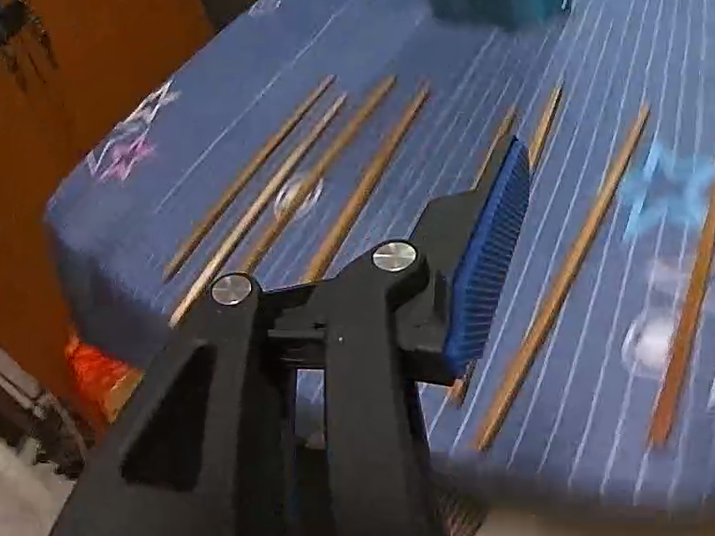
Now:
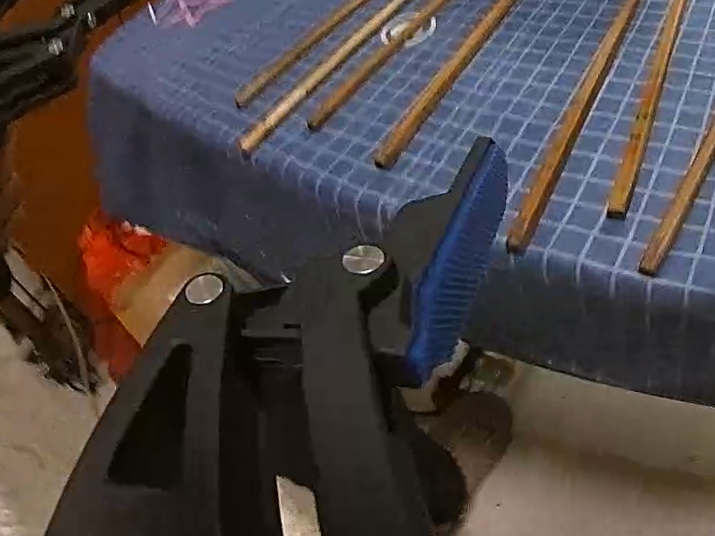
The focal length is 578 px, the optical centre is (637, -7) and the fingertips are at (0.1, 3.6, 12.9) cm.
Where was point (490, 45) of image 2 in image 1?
[364, 215]
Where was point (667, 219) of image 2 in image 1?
[492, 412]
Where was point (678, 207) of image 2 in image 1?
[499, 403]
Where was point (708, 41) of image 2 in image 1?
[552, 213]
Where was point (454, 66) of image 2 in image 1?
[333, 241]
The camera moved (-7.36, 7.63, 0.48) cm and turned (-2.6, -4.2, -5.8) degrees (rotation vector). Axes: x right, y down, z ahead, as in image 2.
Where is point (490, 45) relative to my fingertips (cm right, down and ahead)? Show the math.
In image 1: (364, 215)
Lens distortion: too large to triangulate
Depth by eye ~ 31.7 cm
Right of the camera ~ -8.3 cm
Down from the camera ~ 2.9 cm
From the fingertips = (right, down, depth) - fingertips = (-8.3, 2.9, 31.7) - (0.1, 3.6, 12.9) = (-8.4, -0.7, 18.8) cm
Between the fingers? no
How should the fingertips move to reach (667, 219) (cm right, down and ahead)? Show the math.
In image 1: (492, 412)
Lens distortion: too large to triangulate
Depth by eye ~ 19.6 cm
Right of the camera ~ 1.1 cm
Down from the camera ~ 8.1 cm
From the fingertips = (right, down, depth) - fingertips = (1.1, 8.1, 19.6) - (0.1, 3.6, 12.9) = (1.0, 4.5, 6.7) cm
Between the fingers? no
